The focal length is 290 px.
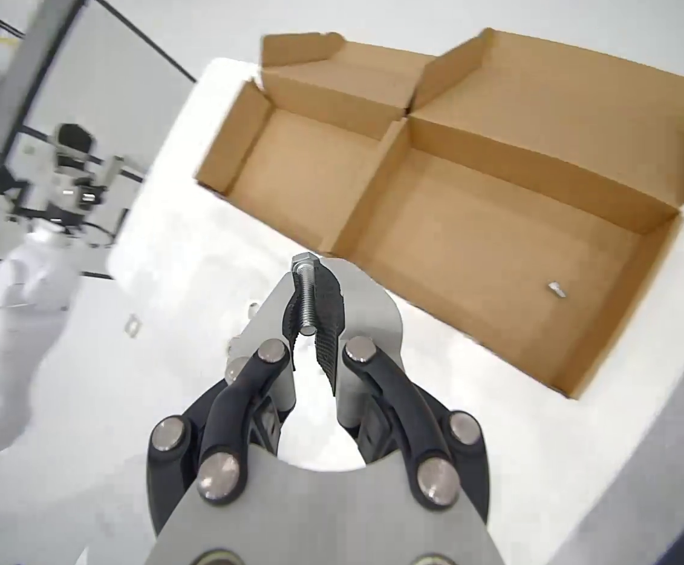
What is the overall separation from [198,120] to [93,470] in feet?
6.22

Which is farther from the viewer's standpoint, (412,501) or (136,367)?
(136,367)

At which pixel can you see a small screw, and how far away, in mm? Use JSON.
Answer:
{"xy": [557, 290], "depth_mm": 339}

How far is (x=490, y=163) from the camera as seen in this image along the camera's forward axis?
37.2 centimetres

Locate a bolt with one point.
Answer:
(306, 287)

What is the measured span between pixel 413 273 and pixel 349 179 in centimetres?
19.1

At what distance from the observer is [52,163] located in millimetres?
393

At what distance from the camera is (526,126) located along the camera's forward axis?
34.6cm

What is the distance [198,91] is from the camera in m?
0.67

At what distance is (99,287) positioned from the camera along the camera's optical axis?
1.65 meters

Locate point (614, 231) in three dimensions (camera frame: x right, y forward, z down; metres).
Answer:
(0.319, 0.330, -0.060)

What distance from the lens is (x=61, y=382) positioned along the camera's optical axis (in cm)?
170.2

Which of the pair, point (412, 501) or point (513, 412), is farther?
point (513, 412)

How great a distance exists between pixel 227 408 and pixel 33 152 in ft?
2.99

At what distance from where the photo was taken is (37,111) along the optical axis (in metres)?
0.57

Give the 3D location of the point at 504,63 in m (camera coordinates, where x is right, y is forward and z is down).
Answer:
(0.256, 0.443, -0.346)

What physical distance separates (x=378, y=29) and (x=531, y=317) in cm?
157.7

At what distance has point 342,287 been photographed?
0.11 meters

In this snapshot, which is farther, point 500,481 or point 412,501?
point 500,481
